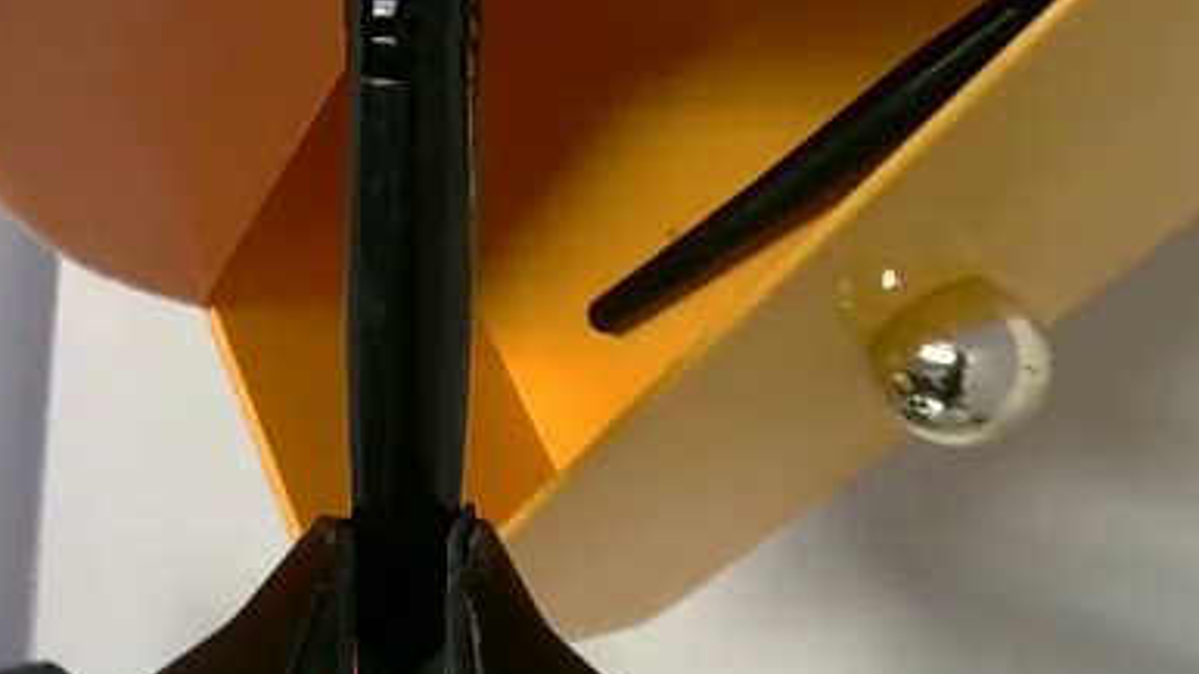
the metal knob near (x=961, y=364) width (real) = 2.1 centimeters
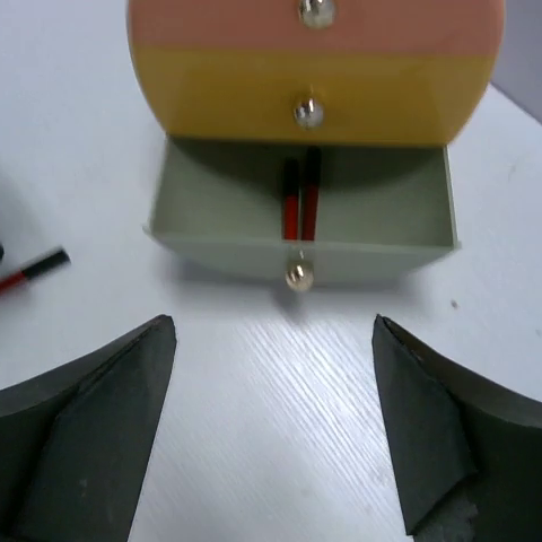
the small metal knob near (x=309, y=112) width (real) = 1.9 centimeters
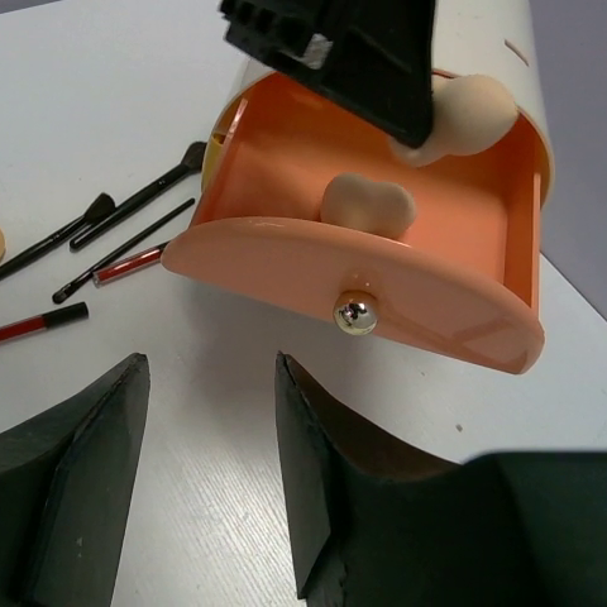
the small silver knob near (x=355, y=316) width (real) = 2.0 centimeters
